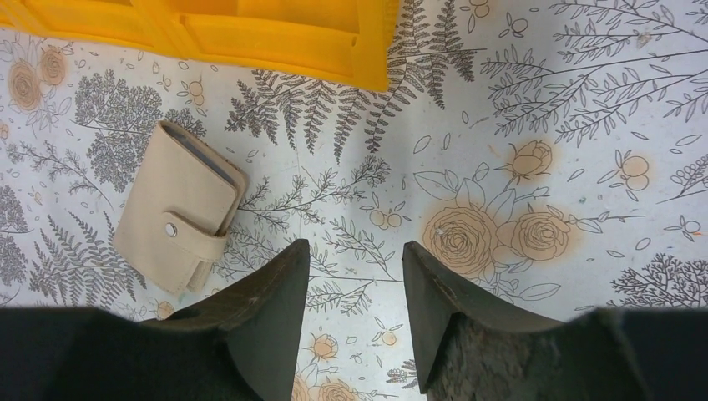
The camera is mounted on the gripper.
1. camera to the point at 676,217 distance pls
About 6.5 in.
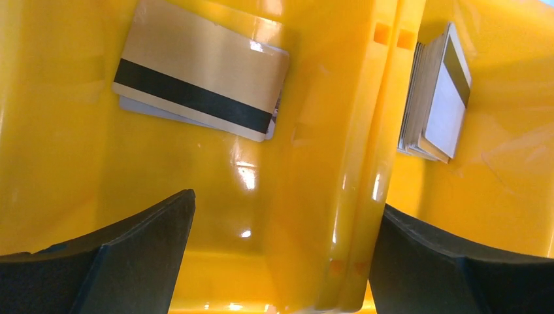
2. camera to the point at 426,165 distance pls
About 8.0 in.
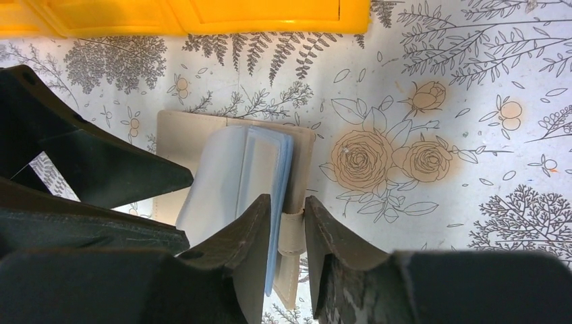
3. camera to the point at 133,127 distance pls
About 10.1 in.
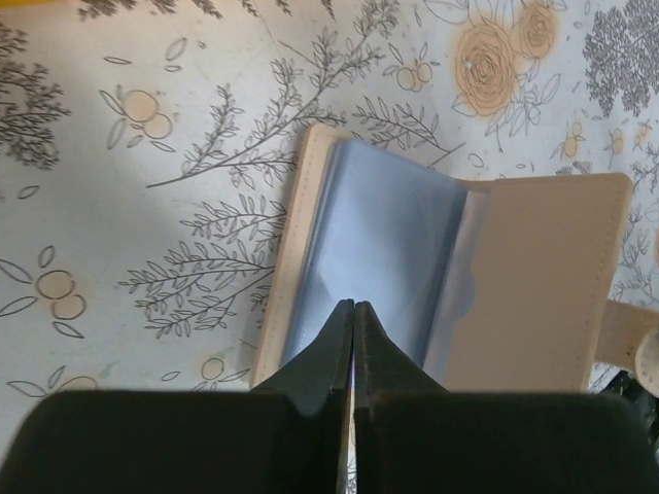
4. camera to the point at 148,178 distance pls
About 5.8 in.
